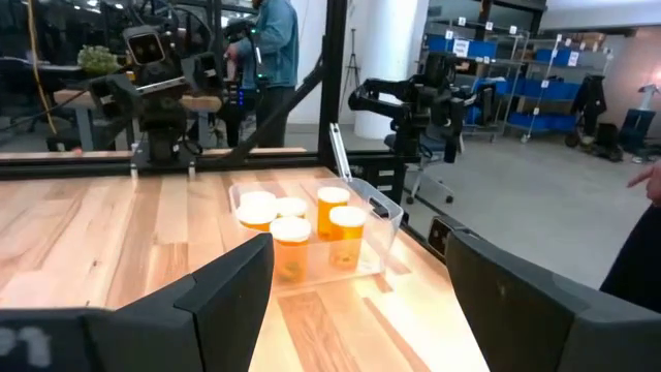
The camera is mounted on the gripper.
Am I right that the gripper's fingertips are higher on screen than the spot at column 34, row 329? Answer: Yes.
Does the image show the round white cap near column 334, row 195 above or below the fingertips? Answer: Above.
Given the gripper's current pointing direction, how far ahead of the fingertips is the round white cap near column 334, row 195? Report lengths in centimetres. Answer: 34.0 centimetres.
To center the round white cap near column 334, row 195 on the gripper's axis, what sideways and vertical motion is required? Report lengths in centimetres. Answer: 1.0 centimetres left; 11.2 centimetres down.
